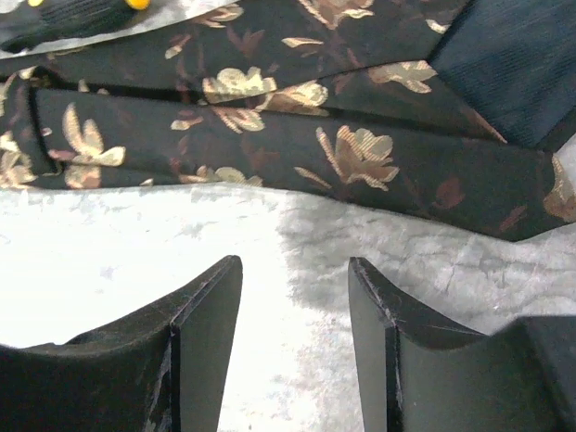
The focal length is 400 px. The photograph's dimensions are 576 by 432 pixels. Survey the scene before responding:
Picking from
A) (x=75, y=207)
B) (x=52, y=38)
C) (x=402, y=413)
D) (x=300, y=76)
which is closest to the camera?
(x=402, y=413)

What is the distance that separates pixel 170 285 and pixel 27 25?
0.430ft

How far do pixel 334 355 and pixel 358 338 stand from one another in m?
0.061

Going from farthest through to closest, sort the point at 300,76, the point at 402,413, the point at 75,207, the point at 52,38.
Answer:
the point at 75,207 → the point at 52,38 → the point at 300,76 → the point at 402,413

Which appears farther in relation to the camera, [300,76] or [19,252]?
[19,252]

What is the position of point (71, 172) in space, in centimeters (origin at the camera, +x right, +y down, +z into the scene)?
(-10.2, -2.0, 19.5)

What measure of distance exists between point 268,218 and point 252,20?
3.13 inches

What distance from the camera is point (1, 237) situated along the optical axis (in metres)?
0.227

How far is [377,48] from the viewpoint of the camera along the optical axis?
0.145 meters

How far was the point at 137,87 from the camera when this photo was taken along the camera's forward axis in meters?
0.180

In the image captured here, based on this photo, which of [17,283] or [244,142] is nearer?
[244,142]

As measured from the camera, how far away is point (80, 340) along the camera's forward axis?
0.246ft

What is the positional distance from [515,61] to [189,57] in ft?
0.405

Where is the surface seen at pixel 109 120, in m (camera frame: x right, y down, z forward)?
(-0.074, -0.040, 0.172)

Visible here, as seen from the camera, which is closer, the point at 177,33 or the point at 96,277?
the point at 177,33

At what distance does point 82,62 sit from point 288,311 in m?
0.147

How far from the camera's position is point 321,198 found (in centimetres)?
16.7

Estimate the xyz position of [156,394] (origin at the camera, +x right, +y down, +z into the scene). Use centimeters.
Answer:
(-2.3, 3.1, 7.0)

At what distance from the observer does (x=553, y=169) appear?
0.415 feet

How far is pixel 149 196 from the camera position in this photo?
0.636ft

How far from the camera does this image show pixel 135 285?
0.203 meters

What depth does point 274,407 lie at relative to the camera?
0.187 m

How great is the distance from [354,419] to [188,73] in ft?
0.541
